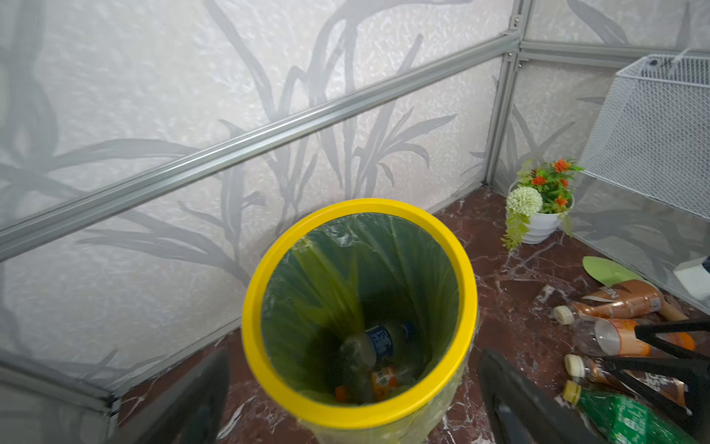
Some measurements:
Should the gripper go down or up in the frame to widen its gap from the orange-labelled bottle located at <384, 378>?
up

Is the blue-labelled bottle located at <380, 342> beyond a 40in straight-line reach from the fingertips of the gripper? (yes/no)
no

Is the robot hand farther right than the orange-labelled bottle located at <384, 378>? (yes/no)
no

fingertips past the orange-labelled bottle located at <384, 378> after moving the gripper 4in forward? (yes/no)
no

